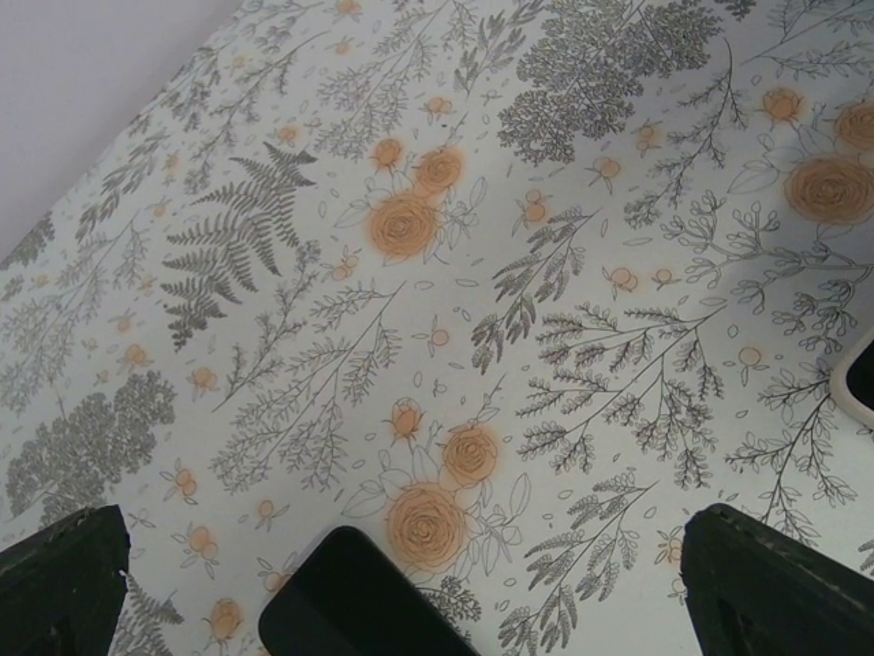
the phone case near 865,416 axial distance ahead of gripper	13.7 cm
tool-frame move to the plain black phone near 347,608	2.4 cm to the left, 16.8 cm down, 12.5 cm forward
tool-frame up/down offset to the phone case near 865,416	6.6 cm down
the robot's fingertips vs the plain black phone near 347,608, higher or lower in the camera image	higher
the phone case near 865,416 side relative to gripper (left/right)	right
